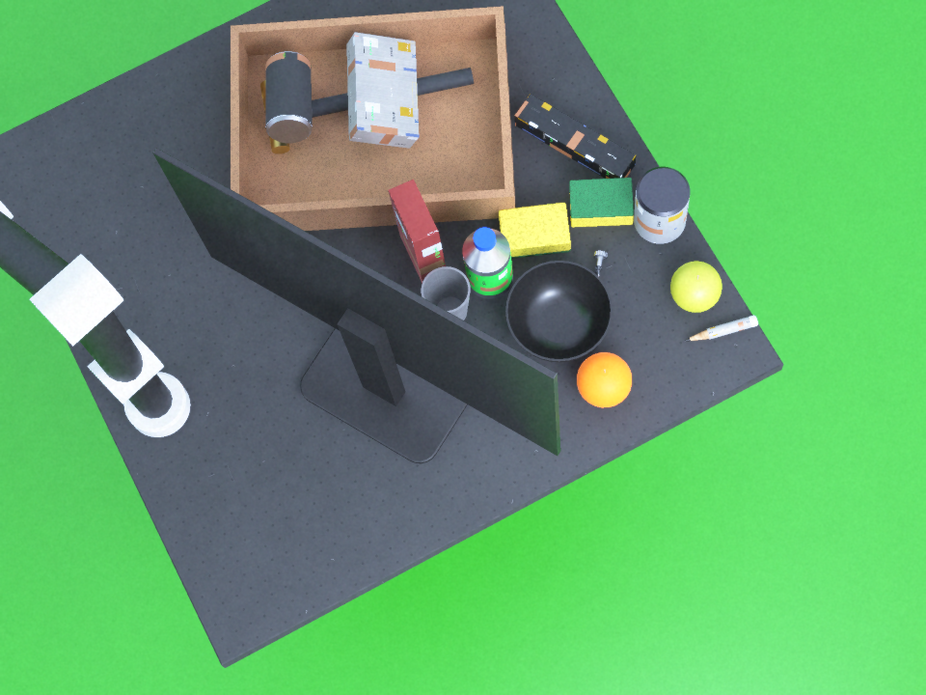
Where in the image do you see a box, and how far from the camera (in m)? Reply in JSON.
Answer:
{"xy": [574, 139], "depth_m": 2.470}

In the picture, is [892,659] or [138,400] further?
[892,659]

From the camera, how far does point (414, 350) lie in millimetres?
2159

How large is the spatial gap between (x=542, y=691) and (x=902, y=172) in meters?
1.189

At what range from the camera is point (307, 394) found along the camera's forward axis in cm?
240.3

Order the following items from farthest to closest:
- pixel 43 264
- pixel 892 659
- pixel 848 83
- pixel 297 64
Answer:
pixel 848 83 > pixel 892 659 > pixel 297 64 > pixel 43 264

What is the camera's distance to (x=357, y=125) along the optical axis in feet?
8.051

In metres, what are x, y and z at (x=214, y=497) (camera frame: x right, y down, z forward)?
(-0.343, 0.207, 2.376)

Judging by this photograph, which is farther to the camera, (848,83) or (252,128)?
(848,83)

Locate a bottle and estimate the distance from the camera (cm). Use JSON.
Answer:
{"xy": [488, 263], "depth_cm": 233.0}

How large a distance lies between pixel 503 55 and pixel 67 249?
27.33 inches

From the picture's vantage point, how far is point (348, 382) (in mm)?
2405

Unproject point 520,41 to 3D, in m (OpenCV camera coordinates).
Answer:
(0.086, -0.455, 2.565)

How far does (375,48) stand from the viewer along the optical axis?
250.5 cm

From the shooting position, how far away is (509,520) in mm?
3099

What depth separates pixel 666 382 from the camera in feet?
7.825

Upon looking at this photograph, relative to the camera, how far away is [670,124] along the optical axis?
3.322 metres

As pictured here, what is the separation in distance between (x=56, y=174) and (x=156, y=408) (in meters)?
0.434

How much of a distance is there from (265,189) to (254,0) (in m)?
1.071
